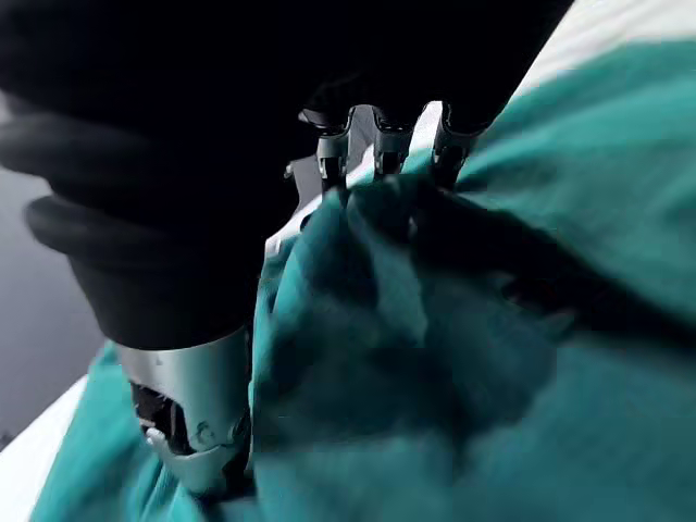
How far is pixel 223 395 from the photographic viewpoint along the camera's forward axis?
0.073 metres

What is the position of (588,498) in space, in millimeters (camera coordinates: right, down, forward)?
(51, 46, 66)

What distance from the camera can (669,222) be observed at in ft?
0.290

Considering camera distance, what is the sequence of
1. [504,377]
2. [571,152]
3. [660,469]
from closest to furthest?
[660,469] < [504,377] < [571,152]

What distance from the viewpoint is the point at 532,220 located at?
0.110m

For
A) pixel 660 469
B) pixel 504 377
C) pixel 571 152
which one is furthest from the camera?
pixel 571 152

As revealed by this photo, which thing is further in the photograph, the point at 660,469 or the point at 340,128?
the point at 340,128

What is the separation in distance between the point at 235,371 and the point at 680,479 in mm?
92

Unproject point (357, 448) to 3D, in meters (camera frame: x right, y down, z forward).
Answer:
(0.005, 0.045, 0.085)

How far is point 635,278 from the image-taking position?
0.275 feet

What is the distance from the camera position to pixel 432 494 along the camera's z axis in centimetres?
7.8

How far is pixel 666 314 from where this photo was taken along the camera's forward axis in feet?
0.252

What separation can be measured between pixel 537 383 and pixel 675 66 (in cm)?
14.9

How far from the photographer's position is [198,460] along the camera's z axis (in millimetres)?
76

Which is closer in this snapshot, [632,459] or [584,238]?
[632,459]

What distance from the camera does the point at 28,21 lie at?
0.135 ft

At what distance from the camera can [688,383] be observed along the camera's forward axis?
0.068m

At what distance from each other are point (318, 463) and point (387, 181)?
0.121m

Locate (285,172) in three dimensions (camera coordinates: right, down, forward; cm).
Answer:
(-1.1, -2.0, 6.4)

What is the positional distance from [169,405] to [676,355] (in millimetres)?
112

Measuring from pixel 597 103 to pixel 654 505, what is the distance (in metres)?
0.141

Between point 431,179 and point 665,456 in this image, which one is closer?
point 665,456

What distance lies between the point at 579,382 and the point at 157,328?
9.4 cm
